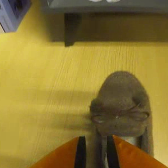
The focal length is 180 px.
camera depth of the table at pixel column 2, row 95 - 35.0 cm
camera-nearest of the spot at pixel column 93, row 162 and the spot at pixel column 60, row 45 - the spot at pixel column 93, row 162
measured depth of the spot at pixel column 112, row 27 - 42.2 cm
